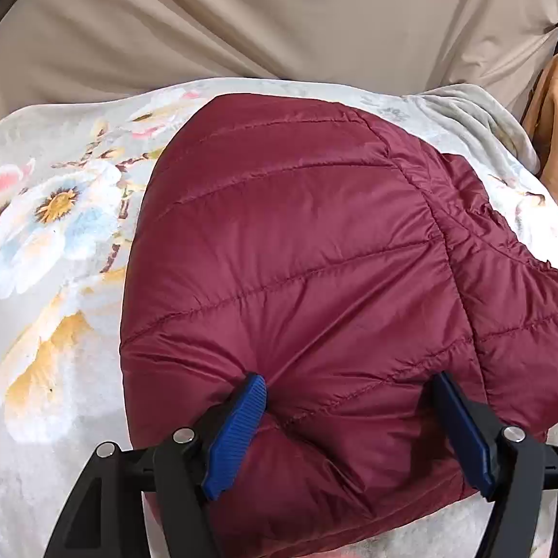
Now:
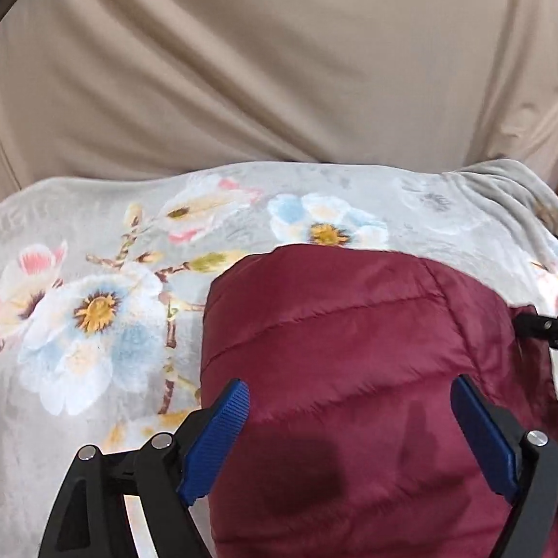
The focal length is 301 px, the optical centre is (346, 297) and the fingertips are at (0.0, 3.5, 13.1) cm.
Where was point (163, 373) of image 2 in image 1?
[111, 239]
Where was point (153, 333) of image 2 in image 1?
[106, 211]
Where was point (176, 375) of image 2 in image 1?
[123, 239]
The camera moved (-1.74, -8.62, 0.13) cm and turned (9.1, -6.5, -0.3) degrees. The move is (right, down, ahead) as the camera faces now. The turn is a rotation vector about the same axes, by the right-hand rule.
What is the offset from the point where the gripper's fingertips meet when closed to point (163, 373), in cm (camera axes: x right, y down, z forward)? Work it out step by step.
Same point in image 1: (111, 239)
Lens distortion: too large to triangulate
Estimated depth ≈ 22.7 cm
Right of the camera ≈ -16.4 cm
Down from the camera ≈ 6.8 cm
From the fingertips = (right, down, depth) − fingertips = (-16.4, 6.8, 22.7) − (0.0, 3.5, 13.1) = (-16.4, 3.3, 9.6) cm
Between the fingers? no
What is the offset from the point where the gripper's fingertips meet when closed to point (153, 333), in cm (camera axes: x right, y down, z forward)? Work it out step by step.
Same point in image 1: (106, 211)
Lens distortion: too large to triangulate
Estimated depth ≈ 25.3 cm
Right of the camera ≈ -19.2 cm
Down from the camera ≈ 3.6 cm
From the fingertips = (right, down, depth) − fingertips = (-19.2, 3.6, 25.3) − (0.0, 3.5, 13.1) = (-19.2, 0.1, 12.2) cm
Between the fingers? no
